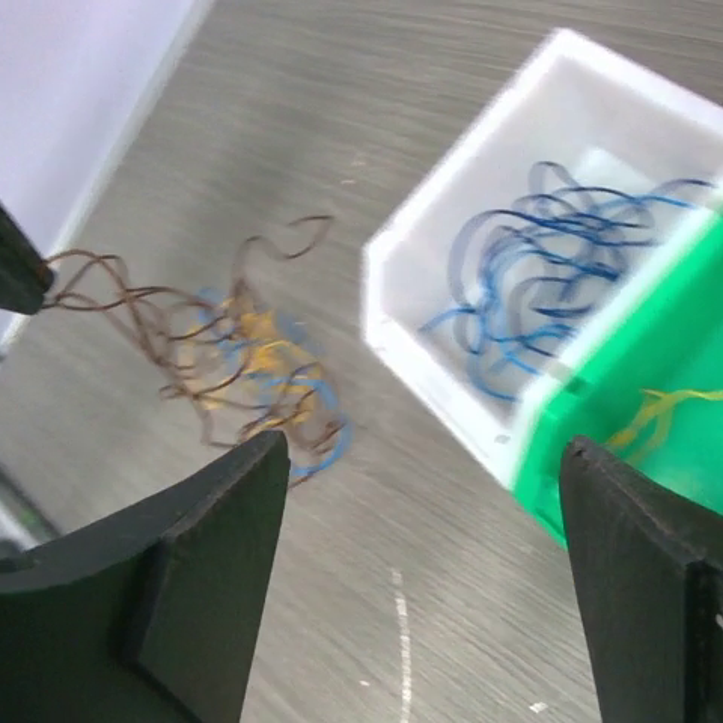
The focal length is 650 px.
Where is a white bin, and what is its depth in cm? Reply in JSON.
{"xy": [588, 112], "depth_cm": 33.4}
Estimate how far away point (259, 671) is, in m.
0.369
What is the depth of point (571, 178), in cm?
36.4
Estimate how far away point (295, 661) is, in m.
0.361
